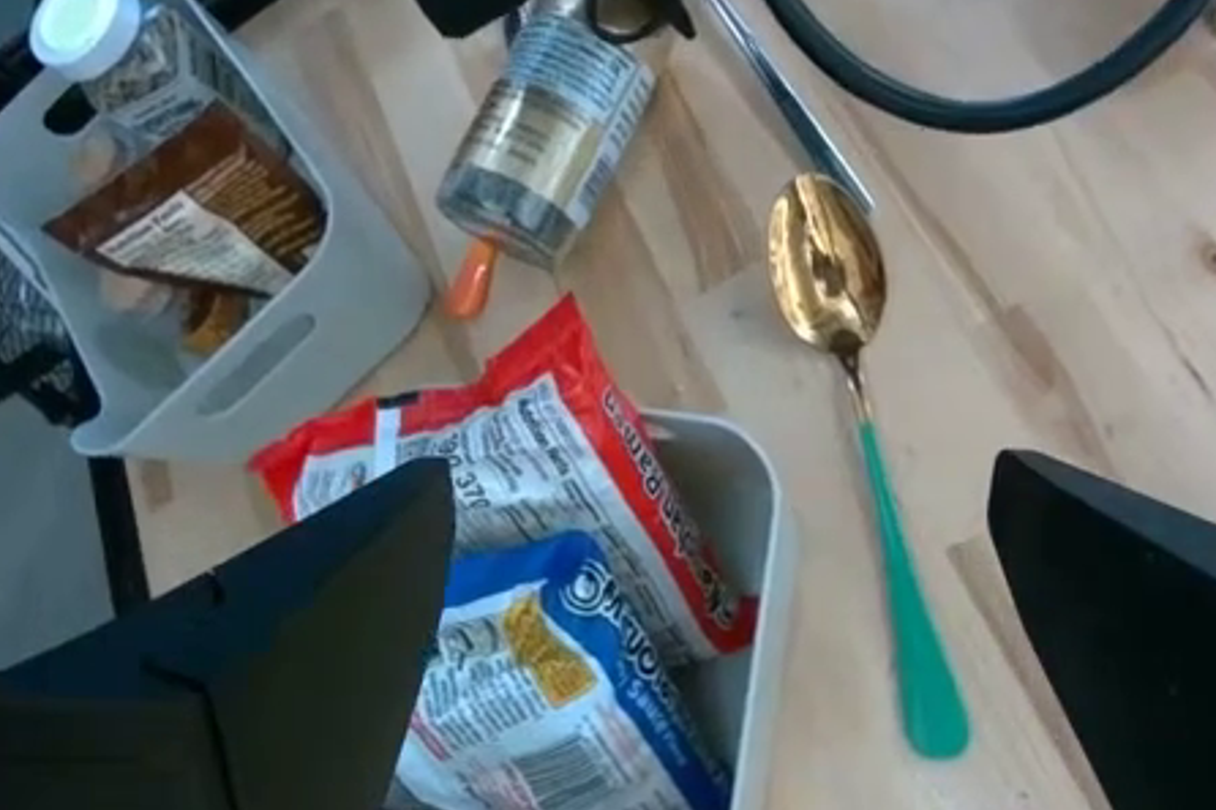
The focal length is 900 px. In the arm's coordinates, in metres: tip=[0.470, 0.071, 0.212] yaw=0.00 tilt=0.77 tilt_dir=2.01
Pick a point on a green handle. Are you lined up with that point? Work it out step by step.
Green handle: pixel (906, 587)
Spot straight below the gripper: (930, 594)
Offset right in the picture ≈ -0.007 m
Offset up in the picture ≈ 0.002 m
Picture right, in the arm's axes = (cos(yaw), sin(yaw)) = (cos(0.00), sin(0.00)) = (1.000, 0.000)
Picture up, in the arm's axes = (-sin(yaw), cos(yaw)) = (0.000, 1.000)
Move = offset right * picture right + offset up * picture up = -0.007 * (1.000, 0.000) + 0.002 * (0.000, 1.000) = (-0.007, 0.002) m
New position = tip + move = (0.470, 0.071) + (-0.007, 0.002) = (0.463, 0.073) m
Distance to move = sqrt((-0.007)^2 + 0.002^2) = 0.007 m
Lined up (within 0.02 m)? 0.007 < 0.02, so yes
